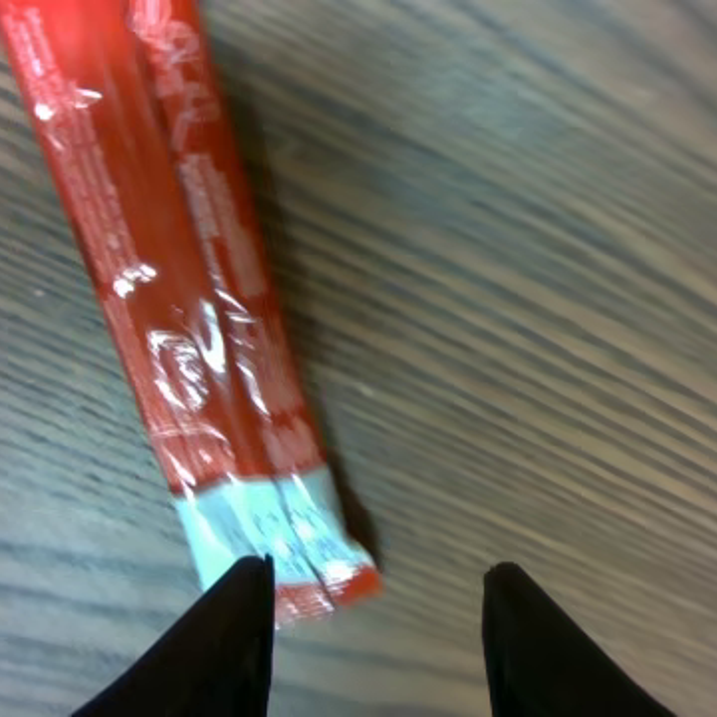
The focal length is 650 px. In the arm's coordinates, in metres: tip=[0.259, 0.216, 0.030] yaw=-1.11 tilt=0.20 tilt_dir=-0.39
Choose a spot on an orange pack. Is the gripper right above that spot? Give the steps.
Orange pack: at (108, 56)
Where the gripper would land: (359, 485)
Offset right in the picture: about -0.038 m
Offset up in the picture: about 0.076 m
Picture right, in the arm's axes = (cos(yaw), sin(yaw)) = (cos(-1.11), sin(-1.11)) = (0.445, -0.896)
Picture up, in the arm's axes = (-sin(yaw), cos(yaw)) = (0.896, 0.445)
Move = offset right * picture right + offset up * picture up = -0.038 * (0.445, -0.896) + 0.076 * (0.896, 0.445) = (0.051, 0.068) m
New position = tip + move = (0.259, 0.216) + (0.051, 0.068) = (0.310, 0.284) m
Distance to move = sqrt(0.051^2 + 0.068^2) = 0.085 m
Lined up (within 0.02 m)? 0.085 >= 0.02, so no
